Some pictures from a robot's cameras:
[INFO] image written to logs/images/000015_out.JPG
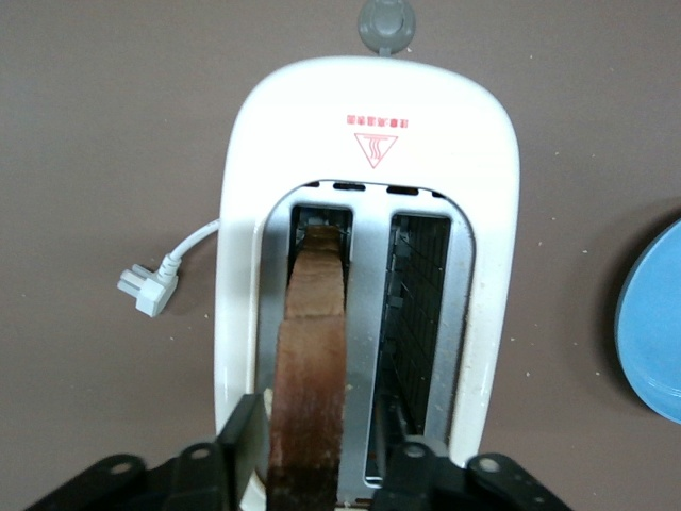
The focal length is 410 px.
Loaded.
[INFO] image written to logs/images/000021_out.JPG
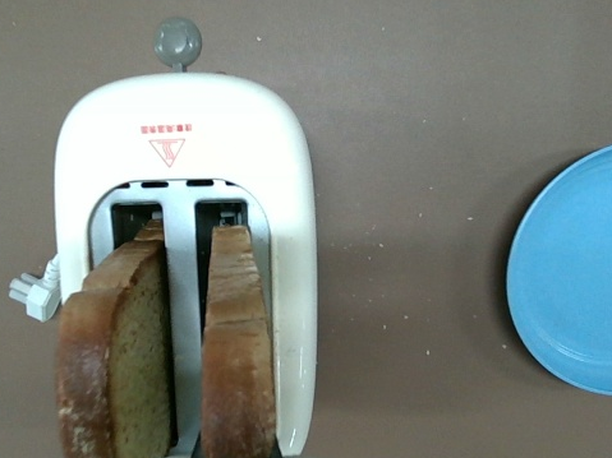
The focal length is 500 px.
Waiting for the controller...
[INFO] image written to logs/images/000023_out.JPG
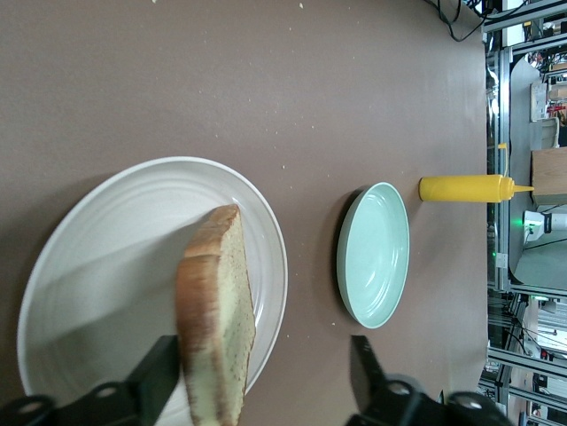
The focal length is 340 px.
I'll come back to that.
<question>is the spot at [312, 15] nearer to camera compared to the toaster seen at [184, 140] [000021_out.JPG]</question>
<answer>no</answer>
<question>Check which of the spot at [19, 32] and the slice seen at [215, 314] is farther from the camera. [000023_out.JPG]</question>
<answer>spot at [19, 32]</answer>
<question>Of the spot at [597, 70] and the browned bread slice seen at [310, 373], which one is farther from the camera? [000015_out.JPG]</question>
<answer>spot at [597, 70]</answer>
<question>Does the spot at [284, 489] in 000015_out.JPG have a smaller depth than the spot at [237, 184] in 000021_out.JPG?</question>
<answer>yes</answer>
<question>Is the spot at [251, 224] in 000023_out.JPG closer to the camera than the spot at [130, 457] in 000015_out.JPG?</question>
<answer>no</answer>
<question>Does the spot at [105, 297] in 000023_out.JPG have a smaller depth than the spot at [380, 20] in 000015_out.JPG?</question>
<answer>no</answer>
